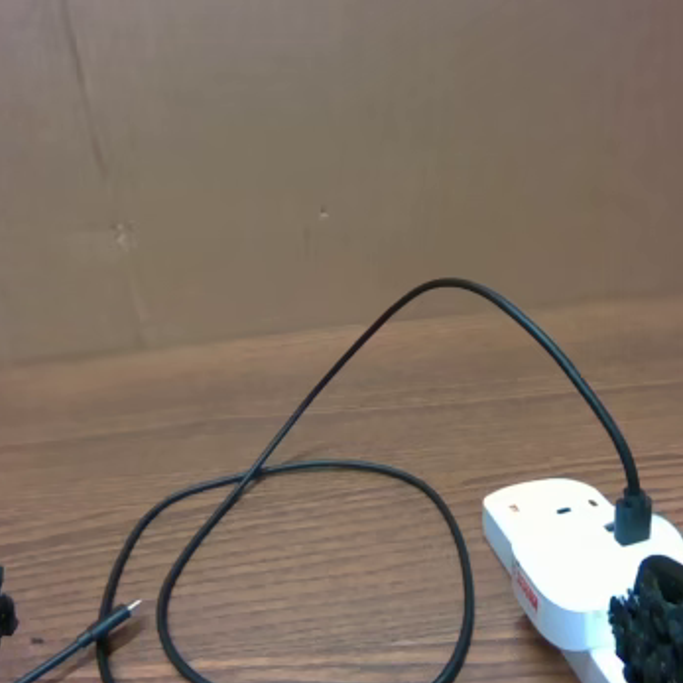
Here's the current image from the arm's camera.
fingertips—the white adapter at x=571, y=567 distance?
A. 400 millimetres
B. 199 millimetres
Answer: B
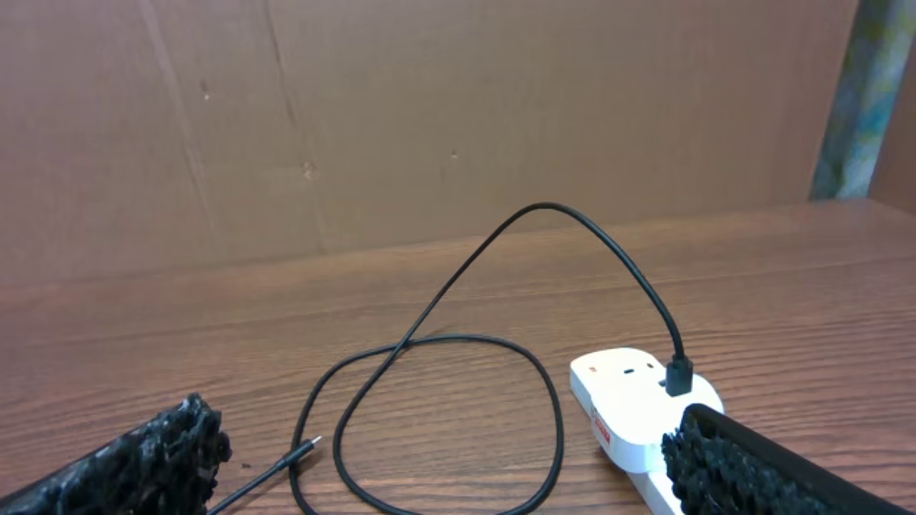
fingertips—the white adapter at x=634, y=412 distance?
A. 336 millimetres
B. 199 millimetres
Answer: B
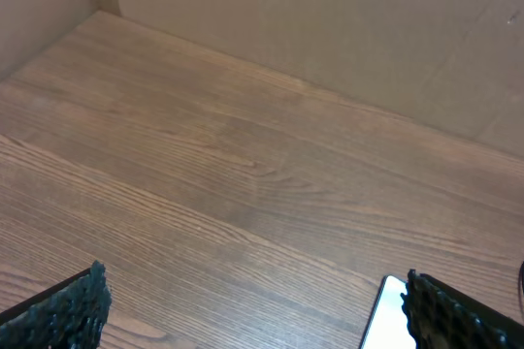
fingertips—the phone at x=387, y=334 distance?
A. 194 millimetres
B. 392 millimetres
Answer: B
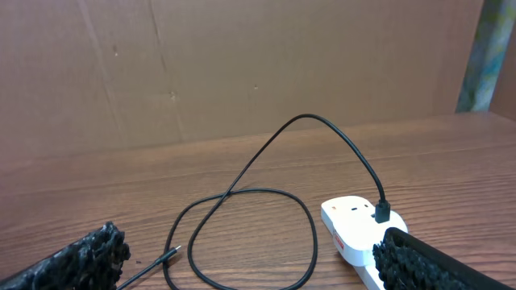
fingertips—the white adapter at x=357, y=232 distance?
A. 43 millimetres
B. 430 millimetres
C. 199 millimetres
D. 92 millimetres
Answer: C
